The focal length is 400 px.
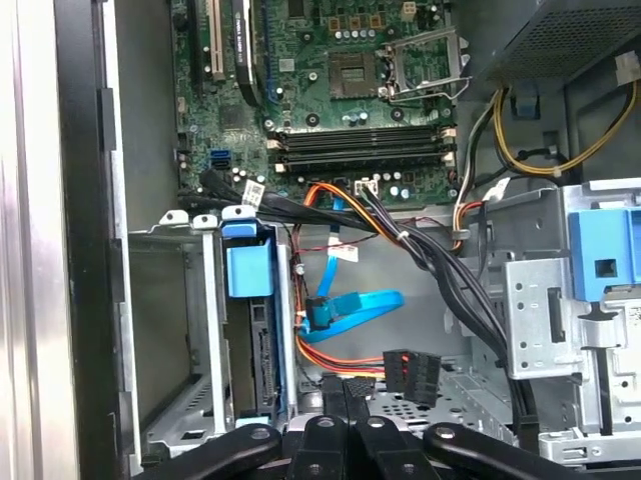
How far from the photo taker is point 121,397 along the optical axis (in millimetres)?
195

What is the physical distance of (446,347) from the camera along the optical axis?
0.364 metres

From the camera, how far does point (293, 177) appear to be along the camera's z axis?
34.8 cm

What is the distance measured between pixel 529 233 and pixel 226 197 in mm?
203

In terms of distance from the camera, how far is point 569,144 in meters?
0.361

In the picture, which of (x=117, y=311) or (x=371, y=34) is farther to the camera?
(x=371, y=34)

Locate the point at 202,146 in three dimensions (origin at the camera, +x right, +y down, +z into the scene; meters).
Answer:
(-0.102, -0.087, 0.350)

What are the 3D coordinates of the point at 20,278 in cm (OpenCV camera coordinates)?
(-27.8, 3.2, 36.8)

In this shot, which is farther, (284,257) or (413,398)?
(284,257)

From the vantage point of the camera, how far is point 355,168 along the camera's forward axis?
341mm

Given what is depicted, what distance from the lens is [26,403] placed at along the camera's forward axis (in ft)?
1.198

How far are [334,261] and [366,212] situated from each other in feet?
0.142

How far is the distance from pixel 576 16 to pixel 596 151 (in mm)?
124

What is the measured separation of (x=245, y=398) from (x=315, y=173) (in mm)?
202

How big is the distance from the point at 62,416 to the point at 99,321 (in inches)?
9.89

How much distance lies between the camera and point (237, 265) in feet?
0.680

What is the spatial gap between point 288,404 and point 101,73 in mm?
198

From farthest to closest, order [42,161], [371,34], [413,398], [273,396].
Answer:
[42,161] → [371,34] → [273,396] → [413,398]

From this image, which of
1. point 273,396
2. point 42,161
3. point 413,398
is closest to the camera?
point 413,398

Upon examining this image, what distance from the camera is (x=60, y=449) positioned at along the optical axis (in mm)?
365

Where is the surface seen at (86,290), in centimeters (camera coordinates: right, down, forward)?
(-11.2, 2.2, 19.0)

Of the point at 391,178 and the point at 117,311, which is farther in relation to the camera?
the point at 391,178

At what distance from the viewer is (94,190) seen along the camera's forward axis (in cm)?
19.2
